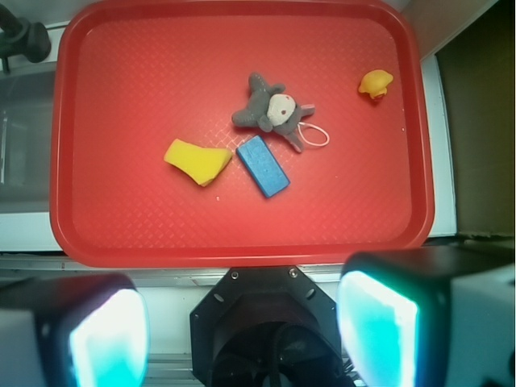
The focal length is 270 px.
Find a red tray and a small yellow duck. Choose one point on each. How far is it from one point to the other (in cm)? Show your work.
Red tray: at (145, 226), depth ≈ 28.1 cm
Small yellow duck: at (375, 83), depth ≈ 27.2 cm
Difference in the image plane ≈ 28.6 cm
Depth difference = 28.1 − 27.2 = 0.9 cm
Total distance = √(difference in the image plane² + depth difference²) = √(28.6² + 0.9²) = 28.6 cm
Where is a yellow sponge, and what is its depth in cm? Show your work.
Pixel: (198, 160)
Edges: (175, 139), (220, 171)
Apparent size = √((220 − 175)² + (171 − 139)²) = 55 px
Actual size ≈ 5.4 cm
Distance from the camera = focal length × actual size / apparent size = 270 × 5.4 / 55 = 26.5 cm
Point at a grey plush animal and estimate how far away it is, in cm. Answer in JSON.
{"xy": [270, 110], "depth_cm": 25.8}
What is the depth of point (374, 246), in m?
0.281
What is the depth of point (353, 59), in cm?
29.5
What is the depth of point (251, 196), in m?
0.284
